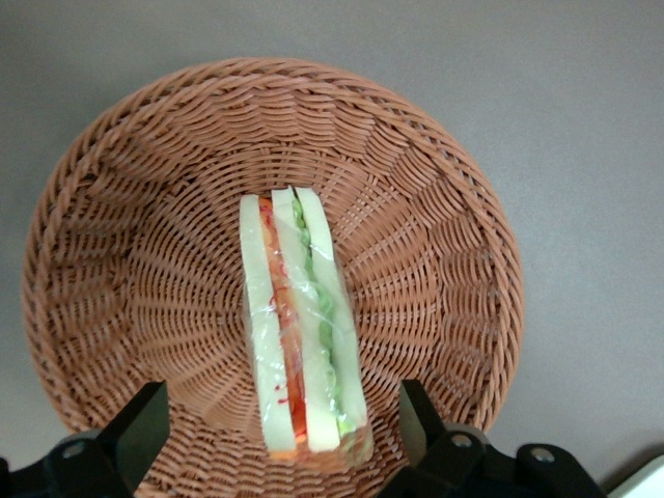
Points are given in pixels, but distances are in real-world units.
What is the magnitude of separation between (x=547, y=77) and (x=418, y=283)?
15.0cm

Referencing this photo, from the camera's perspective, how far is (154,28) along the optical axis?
0.817ft

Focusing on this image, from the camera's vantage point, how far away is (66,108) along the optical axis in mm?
262

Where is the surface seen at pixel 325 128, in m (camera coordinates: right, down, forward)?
(-0.006, -0.073, 0.231)

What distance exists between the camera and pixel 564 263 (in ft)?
0.888

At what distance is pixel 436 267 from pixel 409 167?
0.071m

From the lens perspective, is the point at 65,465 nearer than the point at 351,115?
Yes

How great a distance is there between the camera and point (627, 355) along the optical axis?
0.283m

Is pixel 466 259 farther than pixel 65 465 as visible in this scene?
Yes

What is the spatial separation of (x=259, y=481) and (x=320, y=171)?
0.216 m

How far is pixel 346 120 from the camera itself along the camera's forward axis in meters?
0.220

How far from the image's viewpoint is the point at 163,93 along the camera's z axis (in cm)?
20.9

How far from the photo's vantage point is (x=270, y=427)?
0.161 metres

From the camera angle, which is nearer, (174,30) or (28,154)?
(174,30)

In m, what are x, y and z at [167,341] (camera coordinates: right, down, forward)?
(-0.116, 0.061, 0.278)

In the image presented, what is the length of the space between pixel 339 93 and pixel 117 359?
22.8cm

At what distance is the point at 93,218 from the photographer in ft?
0.786

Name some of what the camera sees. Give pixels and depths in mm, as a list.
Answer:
- basket (436, 187): 227 mm
- sandwich (301, 332): 181 mm
